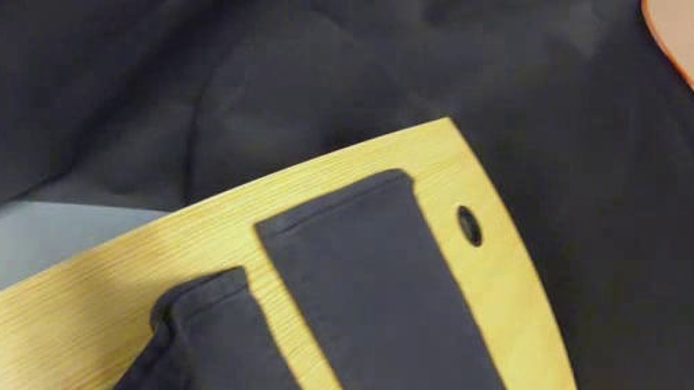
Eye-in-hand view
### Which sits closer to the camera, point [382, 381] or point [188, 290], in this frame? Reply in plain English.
Of point [382, 381] and point [188, 290], the shallower in depth is point [188, 290].

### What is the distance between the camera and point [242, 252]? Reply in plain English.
From the look of it, point [242, 252] is 250mm from the camera.

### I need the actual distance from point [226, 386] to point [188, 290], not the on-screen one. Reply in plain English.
Point [226, 386] and point [188, 290] are 62mm apart.

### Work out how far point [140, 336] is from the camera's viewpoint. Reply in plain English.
Along the camera's viewing axis, point [140, 336] is 182mm out.

